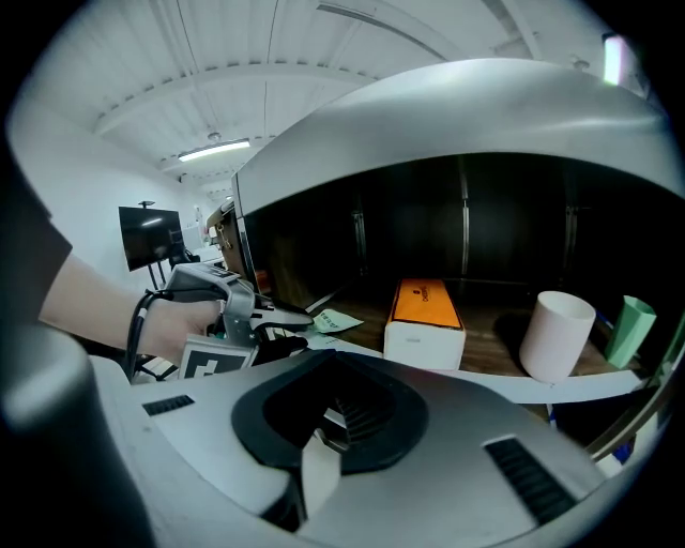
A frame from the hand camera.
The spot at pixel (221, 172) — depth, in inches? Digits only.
123.6

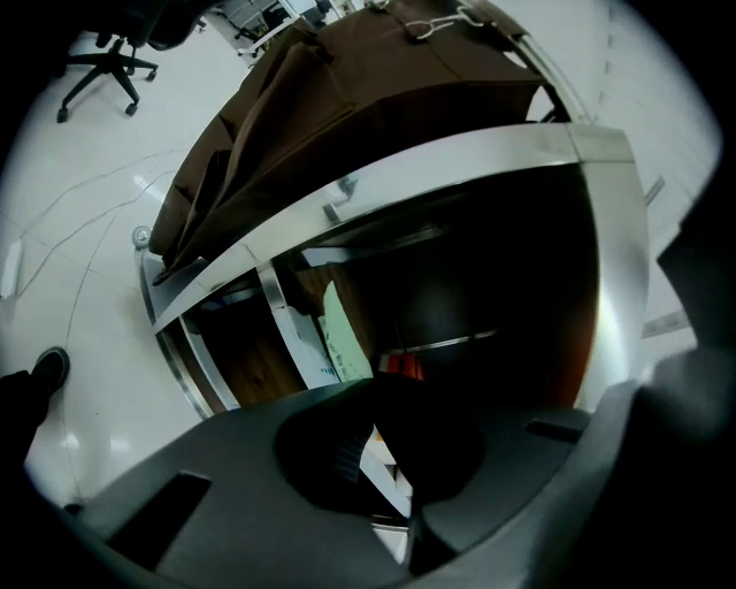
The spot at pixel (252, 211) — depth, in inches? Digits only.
5.8

